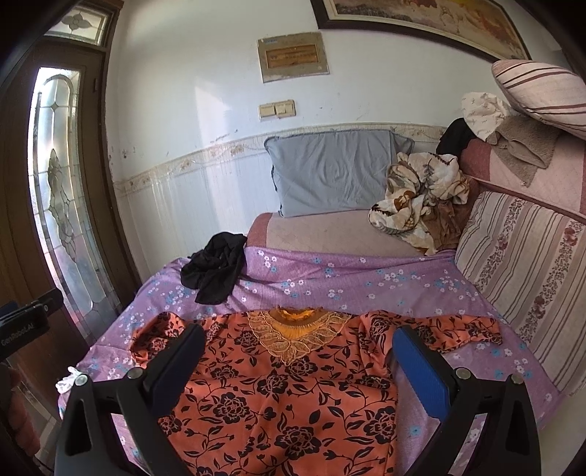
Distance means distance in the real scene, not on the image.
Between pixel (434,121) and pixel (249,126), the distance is 0.921m.
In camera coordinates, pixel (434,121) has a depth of 0.822m.
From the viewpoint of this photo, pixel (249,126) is 0.905m away.
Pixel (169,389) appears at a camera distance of 0.068m.
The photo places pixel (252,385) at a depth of 0.380m.
